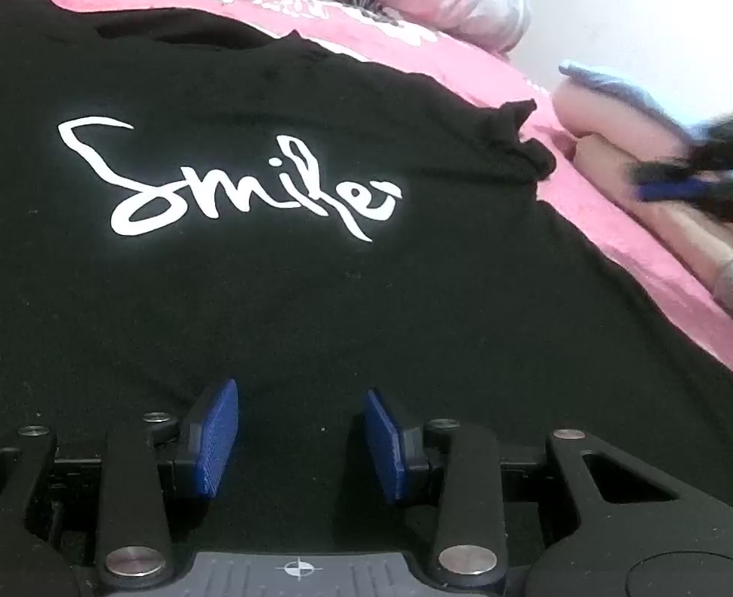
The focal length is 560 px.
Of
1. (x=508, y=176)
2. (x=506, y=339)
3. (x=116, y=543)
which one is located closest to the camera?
(x=116, y=543)

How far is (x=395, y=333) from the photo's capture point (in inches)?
8.16

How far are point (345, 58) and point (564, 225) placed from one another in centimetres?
21.2

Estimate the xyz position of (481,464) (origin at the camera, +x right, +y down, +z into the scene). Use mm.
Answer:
(20, 28, 93)

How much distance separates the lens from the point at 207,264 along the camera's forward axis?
7.55 inches

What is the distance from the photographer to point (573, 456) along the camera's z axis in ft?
0.305

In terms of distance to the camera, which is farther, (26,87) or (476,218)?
(476,218)

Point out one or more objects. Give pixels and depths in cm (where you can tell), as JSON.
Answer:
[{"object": "pink bed", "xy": [622, 252]}, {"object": "black T-shirt", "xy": [73, 297], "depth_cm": 15.3}]

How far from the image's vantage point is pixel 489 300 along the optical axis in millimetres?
251

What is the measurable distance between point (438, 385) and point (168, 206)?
12.1cm

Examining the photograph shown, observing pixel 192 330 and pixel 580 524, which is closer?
pixel 580 524

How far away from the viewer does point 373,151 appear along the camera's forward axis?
32.0 cm

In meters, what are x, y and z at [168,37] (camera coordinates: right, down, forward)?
(-0.131, -0.176, 0.335)

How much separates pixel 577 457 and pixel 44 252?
6.36 inches

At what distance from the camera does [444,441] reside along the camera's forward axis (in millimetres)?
110

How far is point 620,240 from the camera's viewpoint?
43.8 cm

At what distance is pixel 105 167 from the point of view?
20.6 centimetres

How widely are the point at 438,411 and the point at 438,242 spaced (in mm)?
111
